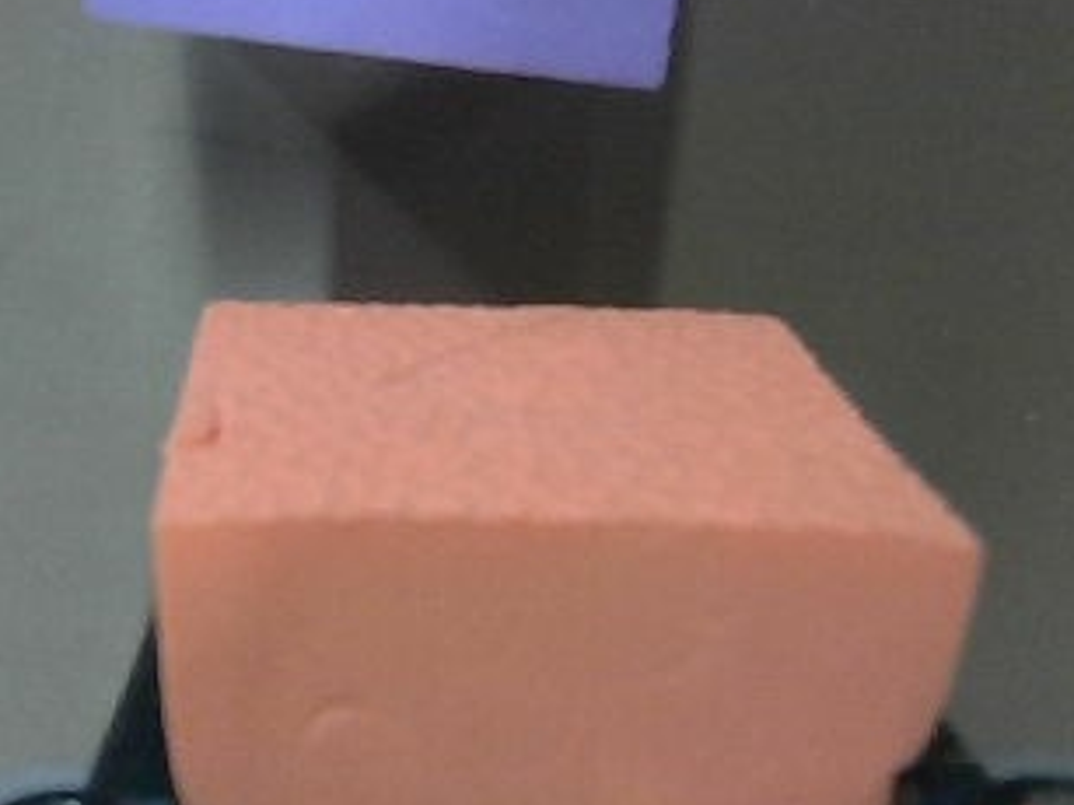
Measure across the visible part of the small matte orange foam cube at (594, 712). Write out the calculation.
Real size ≈ 5.5 cm
Endpoints: (166, 712), (939, 712)
Size in the image = 939 − 166 = 773 px
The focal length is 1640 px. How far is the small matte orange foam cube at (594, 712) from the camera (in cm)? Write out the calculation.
Distance = focal length × real size ÷ size in the image = 1640 × 5.5 ÷ 773 = 11.7 cm
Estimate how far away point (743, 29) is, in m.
0.230
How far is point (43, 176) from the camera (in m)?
0.239
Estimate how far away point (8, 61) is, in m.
0.236
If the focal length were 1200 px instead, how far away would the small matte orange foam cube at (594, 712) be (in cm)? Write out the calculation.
Distance = focal length × real size ÷ size in the image = 1200 × 5.5 ÷ 773 = 8.5 cm
